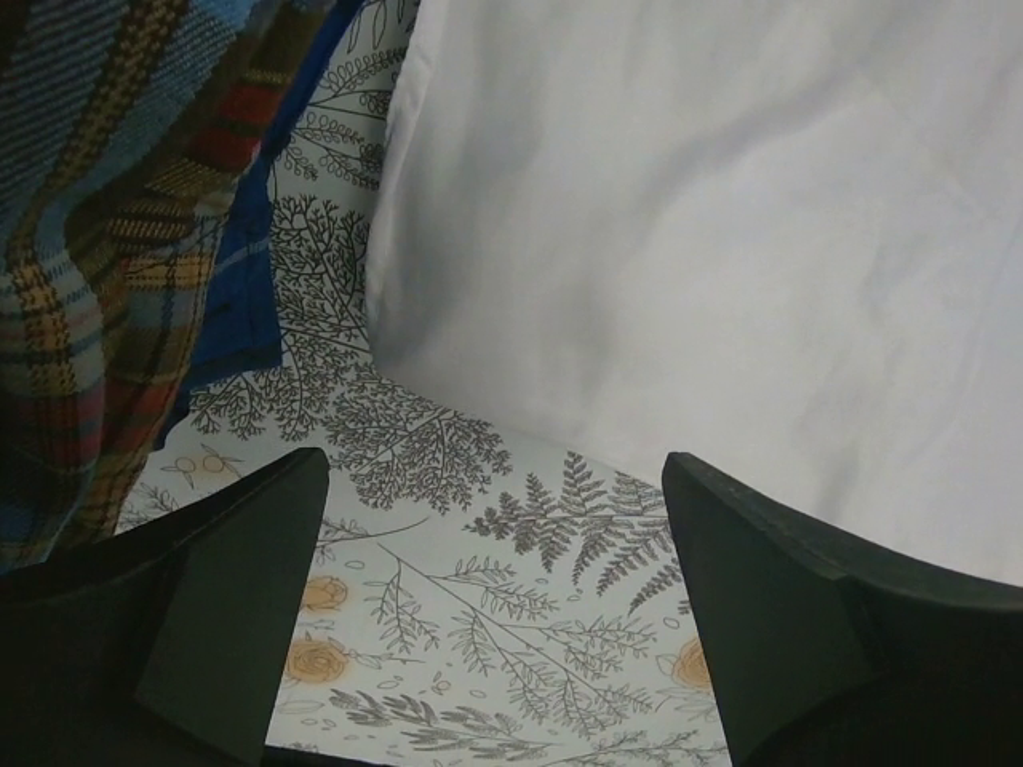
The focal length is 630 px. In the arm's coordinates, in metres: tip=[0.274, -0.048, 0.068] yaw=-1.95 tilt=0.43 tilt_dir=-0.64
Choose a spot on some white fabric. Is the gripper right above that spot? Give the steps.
White fabric: pixel (712, 230)
Where the gripper would land: (476, 370)
Gap right in the picture ~ 0.068 m
Gap up in the picture ~ 0.043 m
Picture right, in the arm's axes = (cos(yaw), sin(yaw)) = (cos(-1.95), sin(-1.95)) = (-0.370, -0.929)
Picture up, in the arm's axes = (-sin(yaw), cos(yaw)) = (0.929, -0.370)
Move = gap right * picture right + gap up * picture up = 0.068 * (-0.370, -0.929) + 0.043 * (0.929, -0.370) = (0.015, -0.079) m
New position = tip + move = (0.274, -0.048) + (0.015, -0.079) = (0.289, -0.127) m
Distance to move = sqrt(0.015**2 + (-0.079)**2) = 0.080 m
Lined up (within 0.02 m)? 0.080 >= 0.02, so no
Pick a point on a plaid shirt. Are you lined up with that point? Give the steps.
Plaid shirt: pixel (139, 103)
Where the gripper would land: (476, 370)
Gap right in the picture ~ -0.047 m
Gap up in the picture ~ 0.081 m
Picture right, in the arm's axes = (cos(yaw), sin(yaw)) = (cos(-1.95), sin(-1.95)) = (-0.370, -0.929)
Picture up, in the arm's axes = (-sin(yaw), cos(yaw)) = (0.929, -0.370)
Move = gap right * picture right + gap up * picture up = -0.047 * (-0.370, -0.929) + 0.081 * (0.929, -0.370) = (0.093, 0.014) m
New position = tip + move = (0.274, -0.048) + (0.093, 0.014) = (0.367, -0.034) m
Distance to move = sqrt(0.093**2 + 0.014**2) = 0.094 m
Lined up (within 0.02 m)? 0.094 >= 0.02, so no
